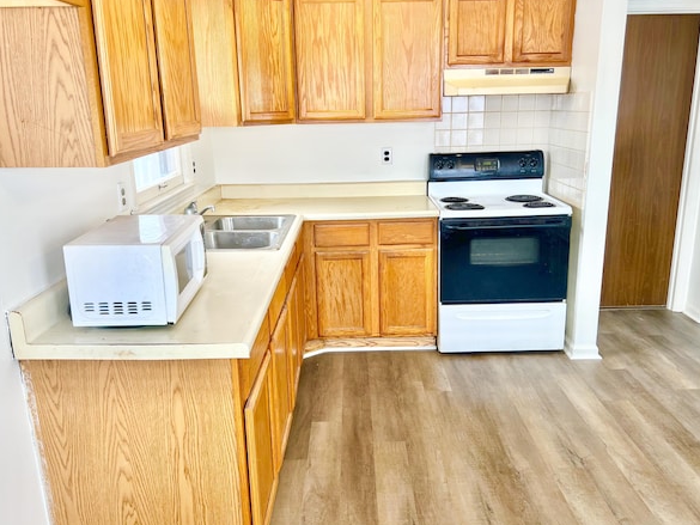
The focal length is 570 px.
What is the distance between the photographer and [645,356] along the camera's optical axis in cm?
343

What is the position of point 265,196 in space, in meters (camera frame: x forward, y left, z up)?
(3.86, 0.58, 0.45)

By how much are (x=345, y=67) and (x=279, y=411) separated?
2092 mm

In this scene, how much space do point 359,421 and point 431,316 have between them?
964mm

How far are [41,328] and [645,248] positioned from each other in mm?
3897

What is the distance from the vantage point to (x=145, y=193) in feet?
8.47

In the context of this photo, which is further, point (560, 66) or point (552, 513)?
point (560, 66)

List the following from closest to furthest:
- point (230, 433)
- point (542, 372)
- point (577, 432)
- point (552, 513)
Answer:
point (230, 433), point (552, 513), point (577, 432), point (542, 372)

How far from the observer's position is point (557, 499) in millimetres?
2244

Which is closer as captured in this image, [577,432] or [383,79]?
[577,432]

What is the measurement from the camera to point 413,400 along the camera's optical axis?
2996 millimetres

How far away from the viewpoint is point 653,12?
367 centimetres

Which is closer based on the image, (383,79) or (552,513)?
(552,513)

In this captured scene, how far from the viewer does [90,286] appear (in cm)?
164

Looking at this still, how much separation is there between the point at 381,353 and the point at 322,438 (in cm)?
98

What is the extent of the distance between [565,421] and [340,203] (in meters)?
1.81

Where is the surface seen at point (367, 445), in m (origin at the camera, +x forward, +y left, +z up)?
(2.62, -0.08, -0.83)

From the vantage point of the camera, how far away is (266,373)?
203cm

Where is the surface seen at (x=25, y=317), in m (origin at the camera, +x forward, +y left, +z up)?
(1.58, 0.89, -0.15)

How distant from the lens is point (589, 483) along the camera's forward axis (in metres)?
2.33

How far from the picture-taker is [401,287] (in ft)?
11.5

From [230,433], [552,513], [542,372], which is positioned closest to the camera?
[230,433]

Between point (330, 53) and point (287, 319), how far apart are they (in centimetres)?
169
